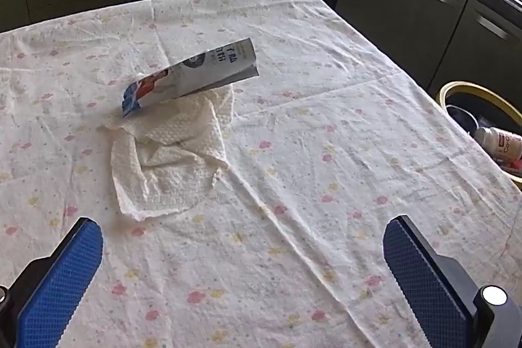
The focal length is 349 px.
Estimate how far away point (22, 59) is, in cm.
33.8
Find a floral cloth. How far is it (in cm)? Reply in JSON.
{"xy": [242, 320], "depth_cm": 18.8}
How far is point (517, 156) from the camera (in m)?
0.417
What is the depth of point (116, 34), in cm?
39.4
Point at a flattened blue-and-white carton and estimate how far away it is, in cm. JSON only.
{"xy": [197, 80], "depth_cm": 29.2}
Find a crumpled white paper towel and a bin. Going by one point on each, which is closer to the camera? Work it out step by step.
Crumpled white paper towel: pixel (175, 162), depth: about 26.8 cm
Bin: pixel (451, 94), depth: about 50.8 cm
Depths: 26.8 < 50.8
Closer to the camera: crumpled white paper towel
